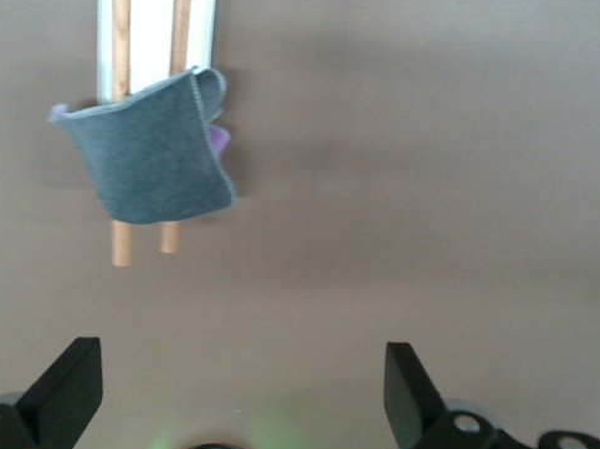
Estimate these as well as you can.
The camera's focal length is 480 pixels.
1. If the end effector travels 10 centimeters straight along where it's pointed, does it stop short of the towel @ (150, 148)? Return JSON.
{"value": true}
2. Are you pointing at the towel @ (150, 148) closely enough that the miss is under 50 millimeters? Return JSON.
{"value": false}
